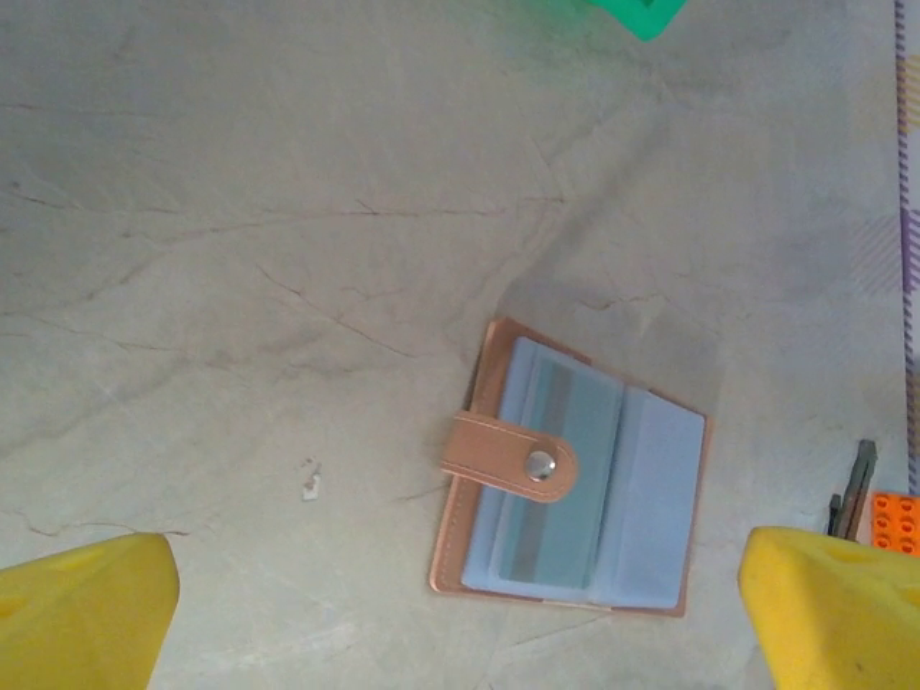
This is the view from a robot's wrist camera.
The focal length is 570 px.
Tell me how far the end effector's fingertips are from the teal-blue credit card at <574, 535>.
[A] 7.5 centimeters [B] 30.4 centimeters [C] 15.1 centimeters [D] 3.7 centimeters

C

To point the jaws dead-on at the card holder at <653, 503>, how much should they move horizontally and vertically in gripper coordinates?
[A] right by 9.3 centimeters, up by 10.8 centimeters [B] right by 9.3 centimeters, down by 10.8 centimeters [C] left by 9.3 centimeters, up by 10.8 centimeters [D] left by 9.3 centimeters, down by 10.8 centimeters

B

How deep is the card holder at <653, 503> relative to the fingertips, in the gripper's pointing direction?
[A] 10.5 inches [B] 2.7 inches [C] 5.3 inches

C

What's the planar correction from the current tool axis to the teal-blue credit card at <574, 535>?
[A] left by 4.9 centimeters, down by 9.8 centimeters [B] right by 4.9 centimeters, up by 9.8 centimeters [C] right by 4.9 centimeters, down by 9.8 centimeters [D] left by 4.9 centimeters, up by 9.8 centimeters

C

